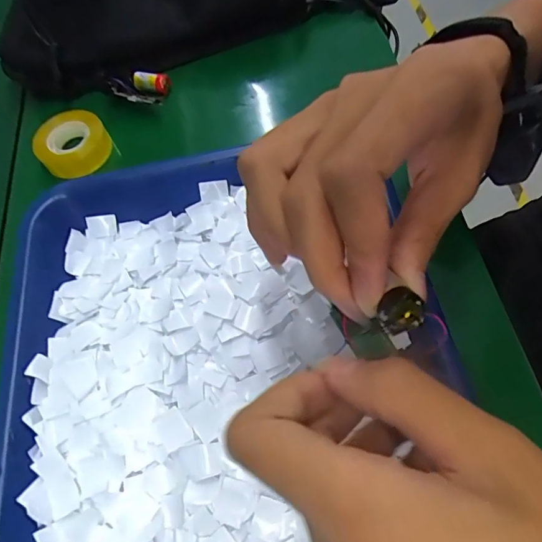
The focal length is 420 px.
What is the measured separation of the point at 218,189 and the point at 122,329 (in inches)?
4.69

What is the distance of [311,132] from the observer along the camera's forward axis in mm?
159

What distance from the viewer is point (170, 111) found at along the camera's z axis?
446 mm

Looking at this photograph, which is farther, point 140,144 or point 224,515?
point 140,144

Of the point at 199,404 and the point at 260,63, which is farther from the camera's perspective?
the point at 260,63

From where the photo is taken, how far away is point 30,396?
0.796 ft

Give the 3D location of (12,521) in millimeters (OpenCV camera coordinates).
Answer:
(-128, 125, 214)

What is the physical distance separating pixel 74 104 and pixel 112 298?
231mm

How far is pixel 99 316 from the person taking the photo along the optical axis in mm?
268

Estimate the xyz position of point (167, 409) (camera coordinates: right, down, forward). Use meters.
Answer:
(-0.057, 0.076, 0.234)

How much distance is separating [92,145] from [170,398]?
0.743 ft

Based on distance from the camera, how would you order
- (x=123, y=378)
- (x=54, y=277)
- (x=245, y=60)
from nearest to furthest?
(x=123, y=378) < (x=54, y=277) < (x=245, y=60)

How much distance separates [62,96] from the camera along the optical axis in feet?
1.281

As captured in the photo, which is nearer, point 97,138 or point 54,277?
point 54,277

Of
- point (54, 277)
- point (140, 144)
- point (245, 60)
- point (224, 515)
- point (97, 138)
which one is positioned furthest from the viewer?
point (140, 144)

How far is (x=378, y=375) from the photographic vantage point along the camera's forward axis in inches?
5.15

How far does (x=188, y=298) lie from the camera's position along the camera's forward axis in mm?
257

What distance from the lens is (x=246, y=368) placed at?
241 mm

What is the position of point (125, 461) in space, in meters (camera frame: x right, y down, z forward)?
(-0.077, 0.101, 0.228)

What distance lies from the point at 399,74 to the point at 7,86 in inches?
15.05

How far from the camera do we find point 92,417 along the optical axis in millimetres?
234

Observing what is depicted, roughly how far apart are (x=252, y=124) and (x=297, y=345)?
1.135 feet

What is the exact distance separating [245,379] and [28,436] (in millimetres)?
120
